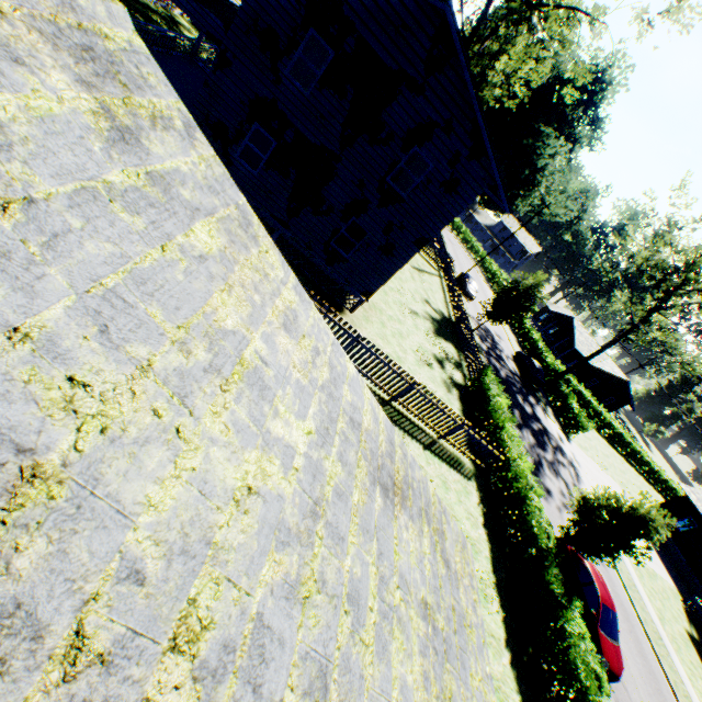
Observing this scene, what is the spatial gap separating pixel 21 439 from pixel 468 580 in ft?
16.9

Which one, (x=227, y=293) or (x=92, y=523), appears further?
(x=227, y=293)

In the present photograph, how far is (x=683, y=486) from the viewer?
114ft

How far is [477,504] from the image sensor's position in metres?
15.1

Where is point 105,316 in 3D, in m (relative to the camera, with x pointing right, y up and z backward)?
(-0.99, 0.14, -1.42)

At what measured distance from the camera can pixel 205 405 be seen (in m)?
1.72

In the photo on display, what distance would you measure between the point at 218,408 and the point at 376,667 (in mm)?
1936

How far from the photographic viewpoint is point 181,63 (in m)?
19.1

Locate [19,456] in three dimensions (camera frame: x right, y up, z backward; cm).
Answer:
(-98, -31, -103)

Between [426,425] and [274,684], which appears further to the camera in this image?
[426,425]

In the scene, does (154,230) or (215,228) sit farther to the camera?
(215,228)

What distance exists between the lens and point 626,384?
174 feet

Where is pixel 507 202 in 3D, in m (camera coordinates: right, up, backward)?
(5.92, 5.63, -13.29)

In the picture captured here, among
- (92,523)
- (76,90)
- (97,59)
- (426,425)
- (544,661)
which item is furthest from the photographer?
(426,425)

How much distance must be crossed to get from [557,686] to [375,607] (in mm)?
13010

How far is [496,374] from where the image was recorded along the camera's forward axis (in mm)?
29672

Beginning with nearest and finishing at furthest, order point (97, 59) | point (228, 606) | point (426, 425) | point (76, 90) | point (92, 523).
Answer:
point (92, 523), point (228, 606), point (76, 90), point (97, 59), point (426, 425)

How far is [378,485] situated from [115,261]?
2.62 metres

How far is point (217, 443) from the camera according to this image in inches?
67.1

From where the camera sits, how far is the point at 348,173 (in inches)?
547

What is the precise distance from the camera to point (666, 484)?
53844mm

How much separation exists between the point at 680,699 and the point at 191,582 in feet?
91.9

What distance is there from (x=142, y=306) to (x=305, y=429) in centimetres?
128
